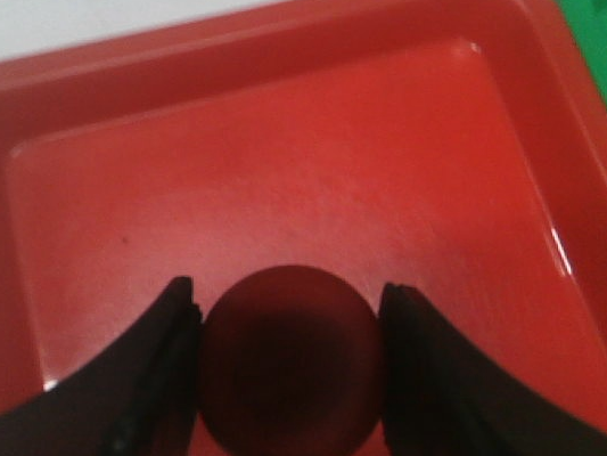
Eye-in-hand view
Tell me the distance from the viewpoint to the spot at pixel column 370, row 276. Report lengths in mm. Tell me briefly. That's 233 mm.
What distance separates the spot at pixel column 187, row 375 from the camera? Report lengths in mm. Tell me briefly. About 102 mm.
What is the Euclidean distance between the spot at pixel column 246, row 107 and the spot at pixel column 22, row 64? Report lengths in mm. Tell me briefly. The distance is about 90 mm.
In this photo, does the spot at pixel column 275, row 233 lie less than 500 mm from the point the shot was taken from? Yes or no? Yes
